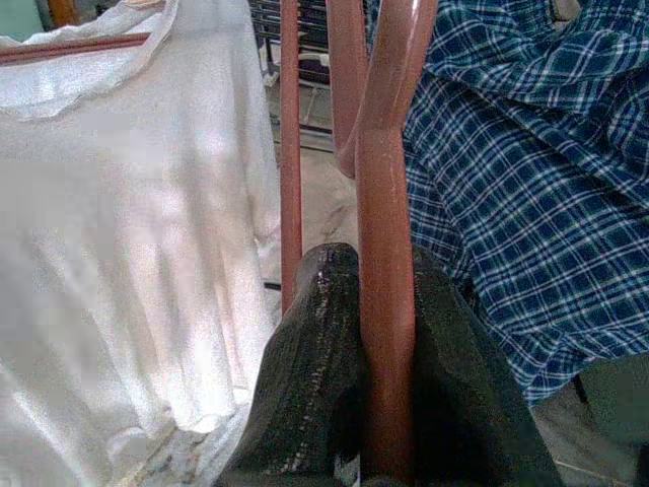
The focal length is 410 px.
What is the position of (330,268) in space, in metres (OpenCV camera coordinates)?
(0.001, 0.005, 0.073)

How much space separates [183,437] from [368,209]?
777 mm

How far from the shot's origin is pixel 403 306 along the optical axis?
6.2 cm

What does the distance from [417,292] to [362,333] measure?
0.012m

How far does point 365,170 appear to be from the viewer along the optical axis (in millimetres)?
65

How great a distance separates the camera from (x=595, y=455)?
84.5 cm

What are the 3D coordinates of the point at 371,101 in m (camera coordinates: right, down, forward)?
(0.007, -0.022, 0.065)

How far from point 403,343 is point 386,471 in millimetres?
19

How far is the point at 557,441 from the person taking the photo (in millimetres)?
845

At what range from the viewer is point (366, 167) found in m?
0.065

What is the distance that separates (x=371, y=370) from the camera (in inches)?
2.42

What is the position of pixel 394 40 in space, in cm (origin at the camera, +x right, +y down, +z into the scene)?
(1.0, -2.9, 5.9)

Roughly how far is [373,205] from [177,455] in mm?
766

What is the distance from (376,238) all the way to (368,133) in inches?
0.68

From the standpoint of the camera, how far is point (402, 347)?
0.202 ft

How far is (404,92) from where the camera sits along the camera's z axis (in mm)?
63

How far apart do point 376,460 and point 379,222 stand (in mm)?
36

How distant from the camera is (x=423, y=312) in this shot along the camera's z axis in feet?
0.209
